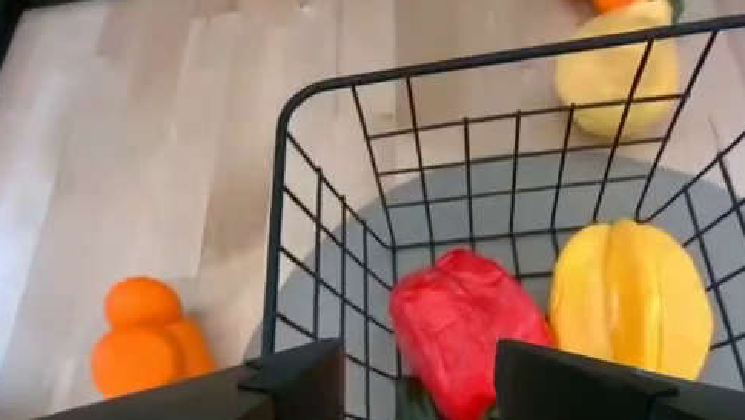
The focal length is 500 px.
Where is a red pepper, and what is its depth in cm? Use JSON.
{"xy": [463, 306], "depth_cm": 23.3}
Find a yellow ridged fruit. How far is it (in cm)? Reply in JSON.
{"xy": [630, 308], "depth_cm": 22.8}
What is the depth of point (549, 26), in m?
0.386
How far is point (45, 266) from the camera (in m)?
0.381
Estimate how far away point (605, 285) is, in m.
0.241
